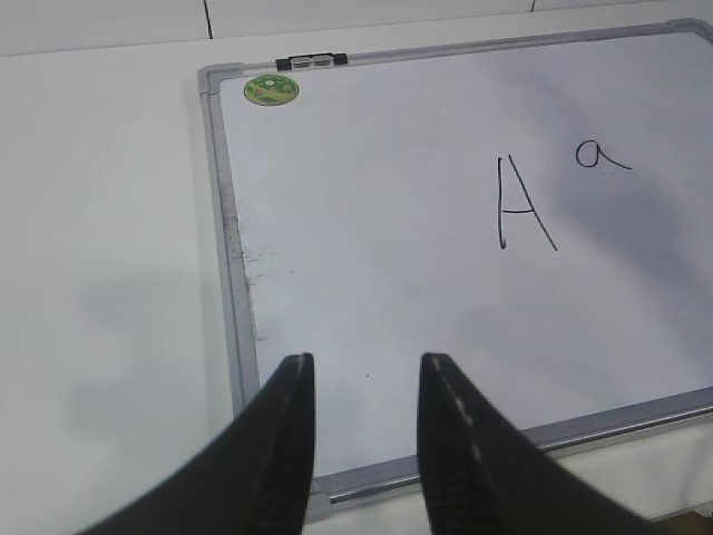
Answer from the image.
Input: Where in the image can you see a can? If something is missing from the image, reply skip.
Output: skip
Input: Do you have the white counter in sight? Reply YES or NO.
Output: YES
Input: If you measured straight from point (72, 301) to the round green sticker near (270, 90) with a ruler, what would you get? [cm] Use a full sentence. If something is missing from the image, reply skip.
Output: The vector from point (72, 301) to the round green sticker near (270, 90) has a length of 27.6 cm.
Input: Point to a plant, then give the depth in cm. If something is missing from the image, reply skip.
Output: skip
